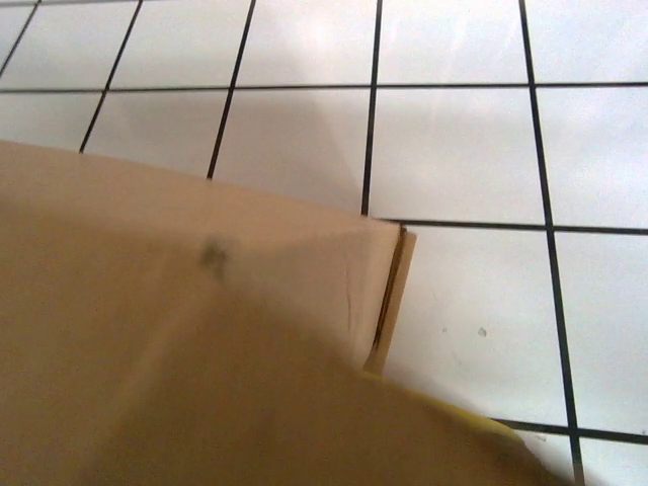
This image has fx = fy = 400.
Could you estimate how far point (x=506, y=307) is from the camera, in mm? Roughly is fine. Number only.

201

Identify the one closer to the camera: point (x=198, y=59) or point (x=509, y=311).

point (x=509, y=311)

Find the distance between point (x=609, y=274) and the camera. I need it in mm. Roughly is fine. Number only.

201

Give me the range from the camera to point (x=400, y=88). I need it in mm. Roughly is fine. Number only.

263

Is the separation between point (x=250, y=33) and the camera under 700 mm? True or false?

True

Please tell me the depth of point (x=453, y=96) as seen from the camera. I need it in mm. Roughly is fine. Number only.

255

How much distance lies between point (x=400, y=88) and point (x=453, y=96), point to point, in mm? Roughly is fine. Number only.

34

